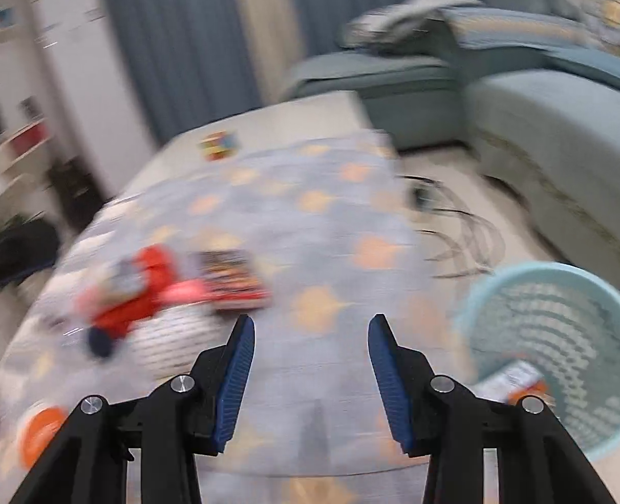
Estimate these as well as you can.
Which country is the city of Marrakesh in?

Marrakesh is in Morocco.

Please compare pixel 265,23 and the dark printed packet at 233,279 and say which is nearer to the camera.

the dark printed packet at 233,279

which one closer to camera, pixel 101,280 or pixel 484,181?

pixel 101,280

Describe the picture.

A blurry living room view shows two black gripper fingers over a table with a star-patterned cloth and assorted items, with a basket at the right and sofas behind.

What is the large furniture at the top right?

It is a grey-green sofa.

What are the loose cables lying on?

The cables are lying on the floor.

